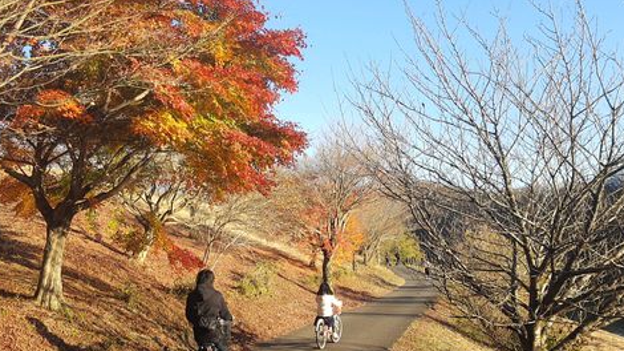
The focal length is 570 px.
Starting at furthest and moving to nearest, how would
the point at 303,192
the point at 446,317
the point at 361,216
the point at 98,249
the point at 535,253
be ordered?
the point at 361,216
the point at 303,192
the point at 446,317
the point at 98,249
the point at 535,253

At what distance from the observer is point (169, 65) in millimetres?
8990

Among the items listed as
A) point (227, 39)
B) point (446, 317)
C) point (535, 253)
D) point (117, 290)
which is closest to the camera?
point (535, 253)

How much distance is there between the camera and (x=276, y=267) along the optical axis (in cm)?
3065

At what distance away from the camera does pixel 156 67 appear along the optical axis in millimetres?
8039

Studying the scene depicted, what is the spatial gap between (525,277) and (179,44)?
6136 mm

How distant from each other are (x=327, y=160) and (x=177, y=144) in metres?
20.2

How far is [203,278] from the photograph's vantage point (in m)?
8.01

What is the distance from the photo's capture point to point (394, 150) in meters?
7.15

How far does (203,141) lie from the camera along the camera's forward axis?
975 centimetres

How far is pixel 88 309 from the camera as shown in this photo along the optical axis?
11.4 meters

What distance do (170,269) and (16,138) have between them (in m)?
11.0

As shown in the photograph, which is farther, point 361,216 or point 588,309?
point 361,216

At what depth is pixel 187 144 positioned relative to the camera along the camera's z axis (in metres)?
10.1

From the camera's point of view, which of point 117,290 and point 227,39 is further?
point 117,290

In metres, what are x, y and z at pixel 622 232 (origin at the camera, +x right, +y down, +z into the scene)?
(3.25, 0.60, 6.20)

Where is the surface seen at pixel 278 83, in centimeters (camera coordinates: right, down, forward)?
(-71, -192, 1193)

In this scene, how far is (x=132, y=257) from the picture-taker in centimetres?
1921

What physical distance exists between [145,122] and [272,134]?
361cm

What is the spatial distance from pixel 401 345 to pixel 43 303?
29.2 ft

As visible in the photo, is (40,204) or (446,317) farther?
(446,317)

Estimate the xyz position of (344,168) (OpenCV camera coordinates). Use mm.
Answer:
(1600, -358, 28628)

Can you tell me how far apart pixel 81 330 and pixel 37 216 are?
12.8 meters
